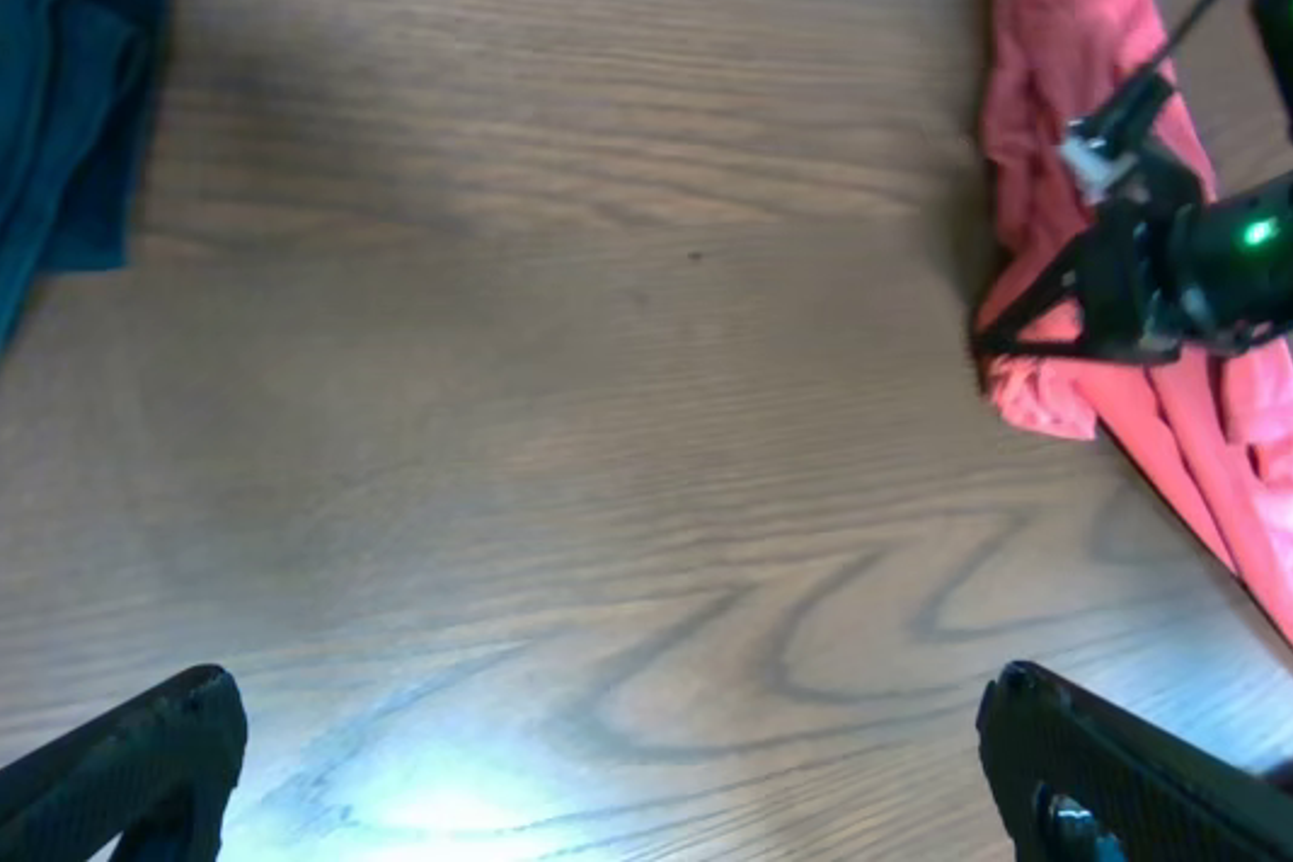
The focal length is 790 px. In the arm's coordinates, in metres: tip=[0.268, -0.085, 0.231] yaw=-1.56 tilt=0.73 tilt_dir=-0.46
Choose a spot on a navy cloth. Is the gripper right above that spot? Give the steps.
Navy cloth: at (42, 61)
Where the gripper would land: (384, 609)
Offset right in the picture ≈ -0.122 m
Offset up in the picture ≈ 0.172 m
Picture right, in the arm's axes = (cos(yaw), sin(yaw)) = (cos(-1.56), sin(-1.56)) = (0.011, -1.000)
Picture up, in the arm's axes = (-sin(yaw), cos(yaw)) = (1.000, 0.011)
Move = offset right · picture right + offset up · picture up = -0.122 · (0.011, -1.000) + 0.172 · (1.000, 0.011) = (0.171, 0.124) m
New position = tip + move = (0.268, -0.085) + (0.171, 0.124) = (0.439, 0.039) m
Length of the move = √(0.171² + 0.124²) = 0.211 m
Lined up (within 0.02 m)? 0.211 ≥ 0.02, so no
